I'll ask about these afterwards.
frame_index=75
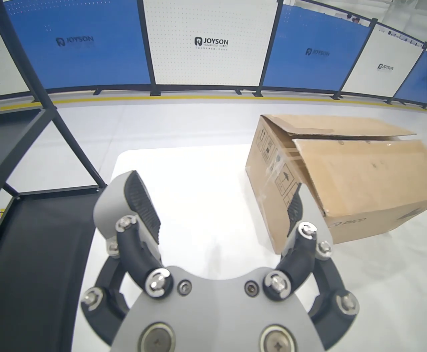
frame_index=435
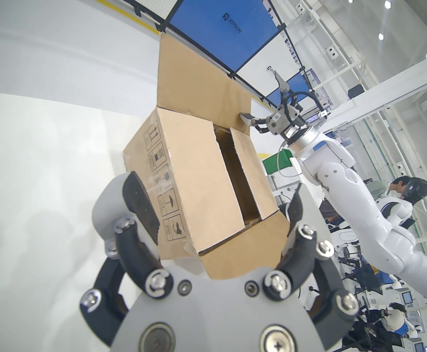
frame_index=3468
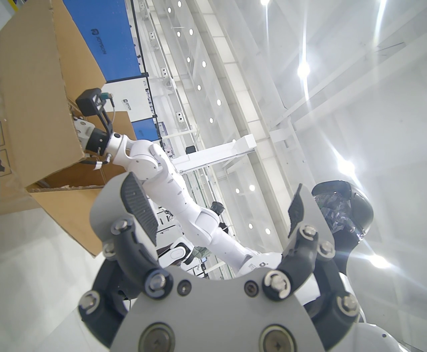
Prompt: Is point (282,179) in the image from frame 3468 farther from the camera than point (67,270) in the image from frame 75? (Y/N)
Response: Y

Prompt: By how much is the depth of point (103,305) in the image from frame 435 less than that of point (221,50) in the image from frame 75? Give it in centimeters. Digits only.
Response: 188.8

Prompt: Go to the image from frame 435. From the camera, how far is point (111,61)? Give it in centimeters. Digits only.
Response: 118.8

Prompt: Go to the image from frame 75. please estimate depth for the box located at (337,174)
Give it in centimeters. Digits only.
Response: 21.7

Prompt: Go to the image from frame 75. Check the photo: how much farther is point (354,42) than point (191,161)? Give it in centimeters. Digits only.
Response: 149.7

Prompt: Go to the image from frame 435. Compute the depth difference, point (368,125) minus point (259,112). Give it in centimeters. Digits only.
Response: 148.2

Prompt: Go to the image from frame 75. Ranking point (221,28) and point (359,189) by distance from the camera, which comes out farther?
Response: point (221,28)

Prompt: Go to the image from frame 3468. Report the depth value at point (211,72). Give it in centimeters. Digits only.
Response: 538.2

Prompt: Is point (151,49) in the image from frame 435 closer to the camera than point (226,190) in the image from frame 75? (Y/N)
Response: N

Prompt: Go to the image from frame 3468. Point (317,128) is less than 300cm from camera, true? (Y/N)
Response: N

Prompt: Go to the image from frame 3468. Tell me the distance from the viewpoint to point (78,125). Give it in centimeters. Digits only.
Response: 34.0

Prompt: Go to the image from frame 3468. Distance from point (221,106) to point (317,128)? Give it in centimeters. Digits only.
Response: 310.7

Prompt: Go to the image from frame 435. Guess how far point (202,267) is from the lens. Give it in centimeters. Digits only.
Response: 21.5

